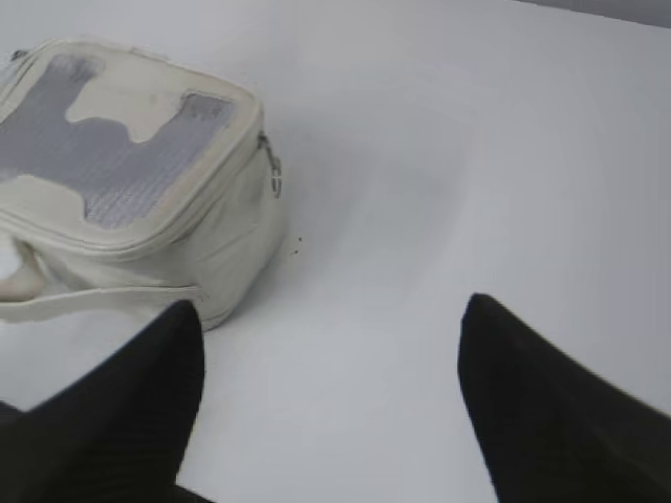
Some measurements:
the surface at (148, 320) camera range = 379 mm
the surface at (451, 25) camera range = 538 mm
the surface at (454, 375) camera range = 361 mm
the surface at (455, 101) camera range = 485 mm
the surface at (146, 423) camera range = 88 mm
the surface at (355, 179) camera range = 449 mm
